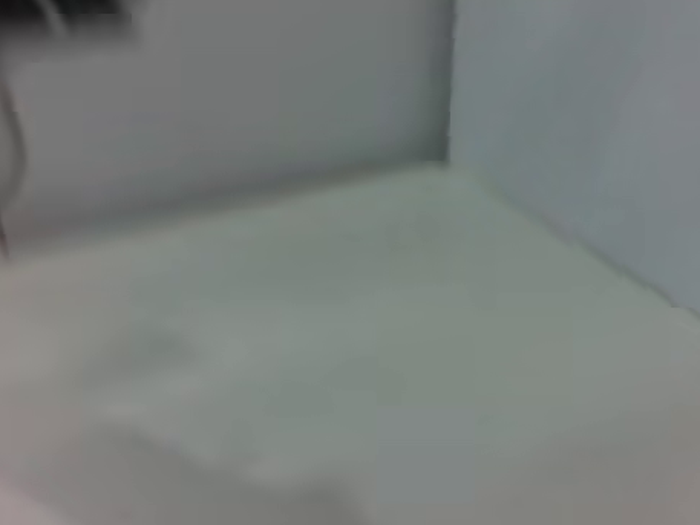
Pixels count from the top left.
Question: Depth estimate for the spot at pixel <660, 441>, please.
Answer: I'd estimate 52.8 cm.

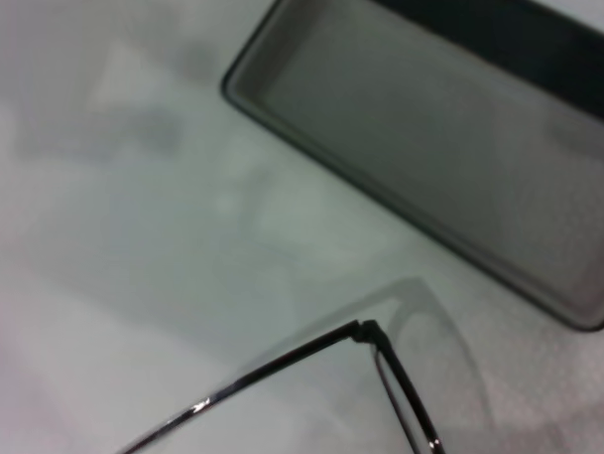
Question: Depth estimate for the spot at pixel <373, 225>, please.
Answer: I'd estimate 24.3 cm.

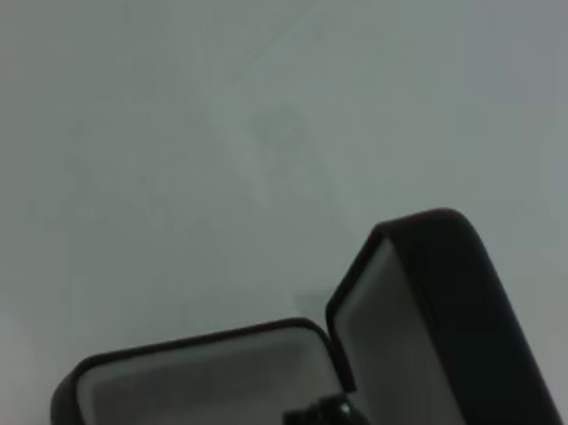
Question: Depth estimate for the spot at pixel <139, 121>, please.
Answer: I'd estimate 28.2 cm.

